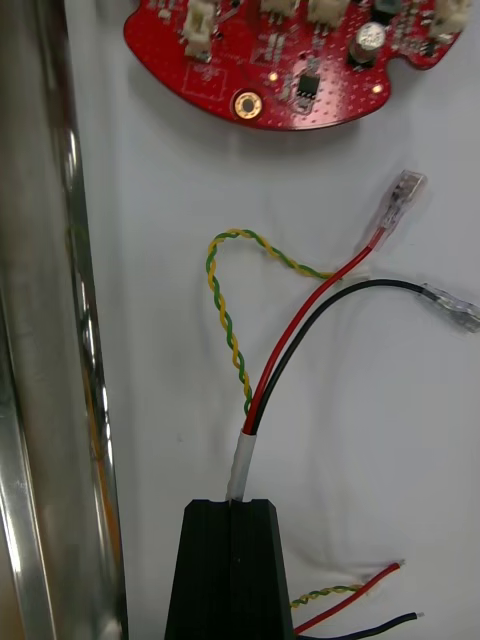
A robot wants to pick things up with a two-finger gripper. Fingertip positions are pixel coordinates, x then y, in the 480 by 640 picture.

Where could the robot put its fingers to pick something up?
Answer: [[233, 344], [301, 399]]

